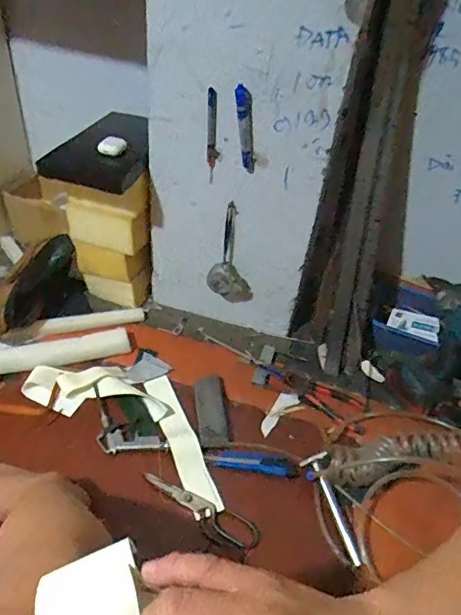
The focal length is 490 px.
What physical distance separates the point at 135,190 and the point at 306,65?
0.381 metres

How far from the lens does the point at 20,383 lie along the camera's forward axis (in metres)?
0.916

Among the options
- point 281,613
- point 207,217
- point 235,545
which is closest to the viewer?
point 281,613

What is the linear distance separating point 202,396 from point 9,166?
804mm

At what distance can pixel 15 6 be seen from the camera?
3.313 feet

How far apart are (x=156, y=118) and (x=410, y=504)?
0.776 meters

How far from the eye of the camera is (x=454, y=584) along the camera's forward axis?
28.4cm

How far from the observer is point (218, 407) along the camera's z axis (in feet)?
2.949

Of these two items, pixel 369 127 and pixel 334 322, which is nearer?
pixel 369 127

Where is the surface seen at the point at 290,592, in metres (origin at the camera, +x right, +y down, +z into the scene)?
(0.032, 0.152, 0.258)

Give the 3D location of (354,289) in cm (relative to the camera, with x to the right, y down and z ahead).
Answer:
(26.1, -3.8, 102.4)

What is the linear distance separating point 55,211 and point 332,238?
24.96 inches

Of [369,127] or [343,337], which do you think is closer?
[369,127]

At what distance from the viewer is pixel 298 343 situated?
1.074 m

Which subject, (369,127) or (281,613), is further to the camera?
(369,127)

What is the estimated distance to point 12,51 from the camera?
1105 millimetres

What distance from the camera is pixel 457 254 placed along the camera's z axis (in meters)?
1.156

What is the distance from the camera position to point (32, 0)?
97.2 centimetres

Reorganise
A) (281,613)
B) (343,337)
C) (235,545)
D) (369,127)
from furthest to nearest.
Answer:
(343,337) > (369,127) > (235,545) > (281,613)

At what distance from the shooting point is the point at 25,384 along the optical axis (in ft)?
2.938

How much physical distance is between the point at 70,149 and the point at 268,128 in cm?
36.3

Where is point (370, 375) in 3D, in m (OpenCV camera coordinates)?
(0.297, 0.145, 1.031)

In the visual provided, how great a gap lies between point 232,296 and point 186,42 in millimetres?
480
